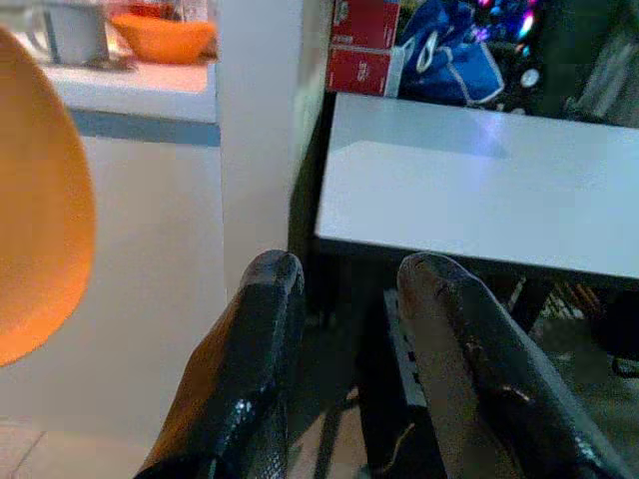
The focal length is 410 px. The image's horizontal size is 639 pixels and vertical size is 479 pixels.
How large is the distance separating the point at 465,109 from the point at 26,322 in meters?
0.824

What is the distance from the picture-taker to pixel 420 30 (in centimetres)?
91.6

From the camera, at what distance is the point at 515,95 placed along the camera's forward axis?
110.7 cm

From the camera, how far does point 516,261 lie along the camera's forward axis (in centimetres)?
35.1

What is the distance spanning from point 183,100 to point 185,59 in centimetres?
22.0

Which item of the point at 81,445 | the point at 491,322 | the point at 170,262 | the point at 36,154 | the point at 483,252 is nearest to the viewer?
the point at 491,322

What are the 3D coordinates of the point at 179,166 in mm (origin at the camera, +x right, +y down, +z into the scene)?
(-172, -84, 494)

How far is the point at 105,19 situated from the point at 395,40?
606 millimetres

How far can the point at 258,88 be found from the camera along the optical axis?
0.438 metres

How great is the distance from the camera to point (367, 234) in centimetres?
37.0

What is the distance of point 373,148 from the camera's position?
0.586 meters

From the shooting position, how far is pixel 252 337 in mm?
65

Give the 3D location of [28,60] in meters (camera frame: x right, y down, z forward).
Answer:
(-0.182, -0.109, 0.253)

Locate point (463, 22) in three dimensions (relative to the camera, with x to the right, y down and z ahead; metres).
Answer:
(0.329, -0.485, 0.920)

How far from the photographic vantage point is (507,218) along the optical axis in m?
0.425

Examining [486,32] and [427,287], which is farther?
[486,32]

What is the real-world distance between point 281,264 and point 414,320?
3.2 cm

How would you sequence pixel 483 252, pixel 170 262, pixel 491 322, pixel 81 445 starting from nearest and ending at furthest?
1. pixel 491 322
2. pixel 483 252
3. pixel 170 262
4. pixel 81 445

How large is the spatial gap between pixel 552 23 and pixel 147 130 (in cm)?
110.8

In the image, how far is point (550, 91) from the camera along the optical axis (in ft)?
3.706

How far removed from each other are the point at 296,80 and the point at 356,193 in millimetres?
138

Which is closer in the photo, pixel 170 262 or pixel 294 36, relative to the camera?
pixel 294 36
